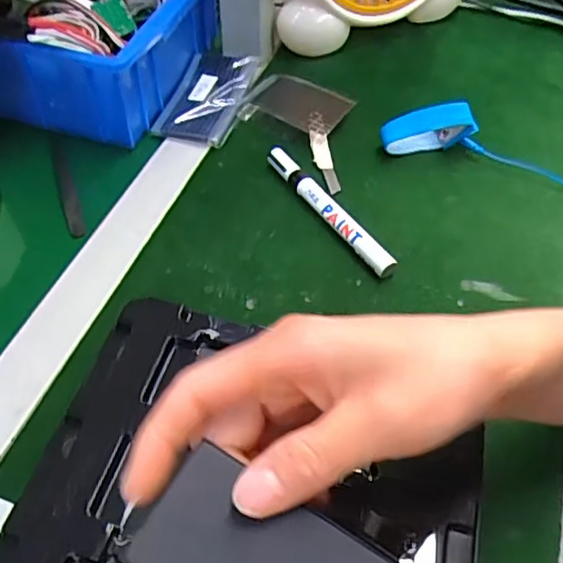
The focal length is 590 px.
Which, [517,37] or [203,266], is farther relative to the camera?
[517,37]

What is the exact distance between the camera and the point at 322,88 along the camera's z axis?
515 mm

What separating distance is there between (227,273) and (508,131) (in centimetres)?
27.5

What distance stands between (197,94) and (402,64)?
20.8 cm

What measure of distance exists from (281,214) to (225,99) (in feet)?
0.444

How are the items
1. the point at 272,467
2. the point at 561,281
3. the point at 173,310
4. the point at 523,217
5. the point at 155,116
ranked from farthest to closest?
1. the point at 155,116
2. the point at 523,217
3. the point at 561,281
4. the point at 173,310
5. the point at 272,467

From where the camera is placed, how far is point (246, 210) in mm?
448

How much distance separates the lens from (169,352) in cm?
33.9

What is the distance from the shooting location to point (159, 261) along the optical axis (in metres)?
0.411

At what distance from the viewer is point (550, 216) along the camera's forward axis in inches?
17.69

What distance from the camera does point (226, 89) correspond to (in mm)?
509

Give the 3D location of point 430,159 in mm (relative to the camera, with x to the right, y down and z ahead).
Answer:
(124, -101, 488)

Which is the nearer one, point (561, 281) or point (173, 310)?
point (173, 310)

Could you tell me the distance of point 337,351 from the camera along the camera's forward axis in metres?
0.208

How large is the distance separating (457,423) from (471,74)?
0.453 m

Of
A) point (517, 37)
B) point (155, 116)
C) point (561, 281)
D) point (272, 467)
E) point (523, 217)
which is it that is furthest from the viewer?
point (517, 37)

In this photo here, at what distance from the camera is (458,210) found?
0.458 metres

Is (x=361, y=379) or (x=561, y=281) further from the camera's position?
(x=561, y=281)

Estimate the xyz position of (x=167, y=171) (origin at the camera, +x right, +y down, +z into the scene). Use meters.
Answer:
(-0.091, -0.088, 0.469)

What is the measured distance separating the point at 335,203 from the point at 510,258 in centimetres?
13.1

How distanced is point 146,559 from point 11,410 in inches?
7.20

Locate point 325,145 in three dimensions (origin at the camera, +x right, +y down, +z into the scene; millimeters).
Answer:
(35, -110, 476)

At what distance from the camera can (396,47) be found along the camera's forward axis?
1.921 ft
